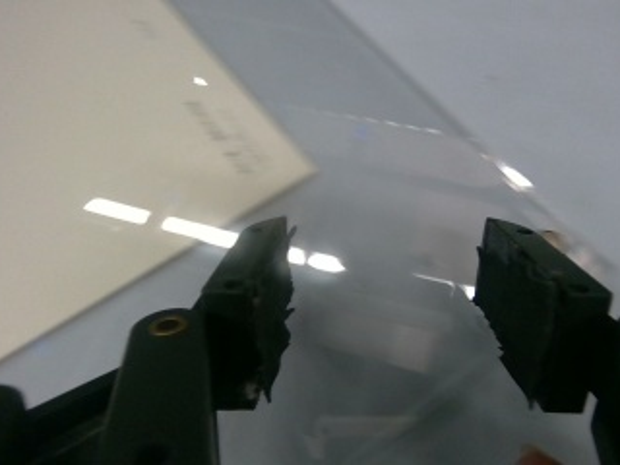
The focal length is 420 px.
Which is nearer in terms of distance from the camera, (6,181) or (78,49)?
(6,181)

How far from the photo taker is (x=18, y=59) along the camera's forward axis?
18.5 centimetres

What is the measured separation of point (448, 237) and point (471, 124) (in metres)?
0.05

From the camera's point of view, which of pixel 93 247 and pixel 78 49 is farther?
pixel 78 49

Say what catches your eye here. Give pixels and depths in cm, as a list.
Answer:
- cream paper [57, 165]: 15.5 cm

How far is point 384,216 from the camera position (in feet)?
0.45

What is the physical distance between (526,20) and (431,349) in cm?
15.4

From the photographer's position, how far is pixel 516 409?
4.23 inches

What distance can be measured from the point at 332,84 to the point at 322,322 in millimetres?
96

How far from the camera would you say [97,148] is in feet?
0.52

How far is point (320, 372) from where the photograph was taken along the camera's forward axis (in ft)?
0.38

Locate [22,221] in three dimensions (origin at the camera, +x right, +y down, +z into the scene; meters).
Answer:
(-0.094, -0.003, 0.144)

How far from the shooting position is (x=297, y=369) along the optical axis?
11.7 cm

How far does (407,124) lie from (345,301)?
0.236 ft

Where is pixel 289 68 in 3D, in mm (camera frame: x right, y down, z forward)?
(-8, -67, 172)

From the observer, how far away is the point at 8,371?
0.12 metres

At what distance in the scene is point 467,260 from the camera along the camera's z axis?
127 millimetres

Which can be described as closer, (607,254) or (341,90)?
(607,254)
